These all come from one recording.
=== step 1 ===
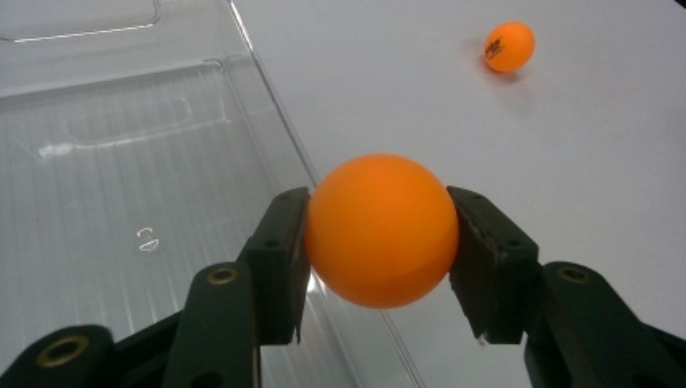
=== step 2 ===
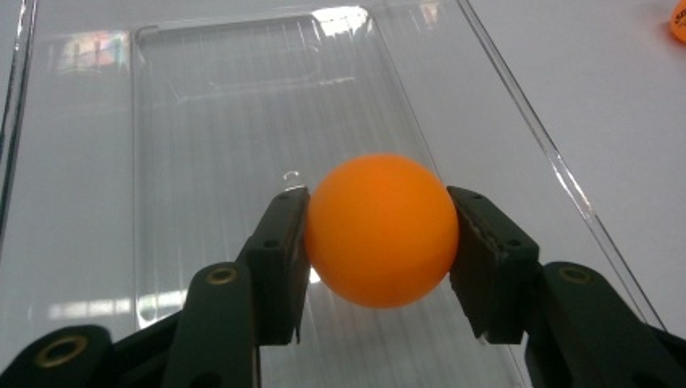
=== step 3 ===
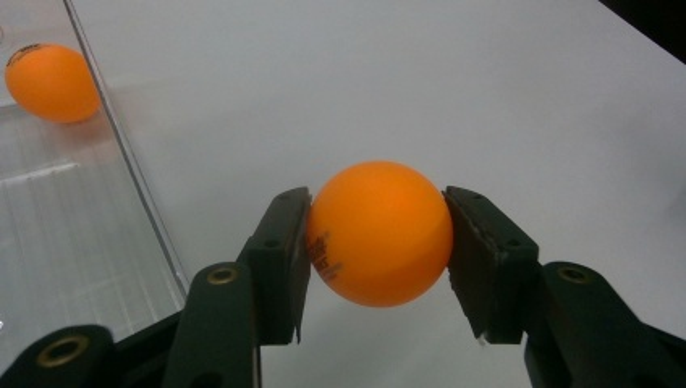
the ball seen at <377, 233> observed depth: 7 centimeters
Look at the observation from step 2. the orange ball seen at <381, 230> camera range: 7 centimeters
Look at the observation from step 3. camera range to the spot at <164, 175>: 20 centimeters
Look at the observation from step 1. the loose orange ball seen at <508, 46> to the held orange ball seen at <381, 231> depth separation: 22 centimeters
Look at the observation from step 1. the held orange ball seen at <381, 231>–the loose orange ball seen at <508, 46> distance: 28 centimeters
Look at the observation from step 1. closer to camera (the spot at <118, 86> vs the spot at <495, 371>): the spot at <495, 371>
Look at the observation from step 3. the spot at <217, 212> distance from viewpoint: 20 centimeters
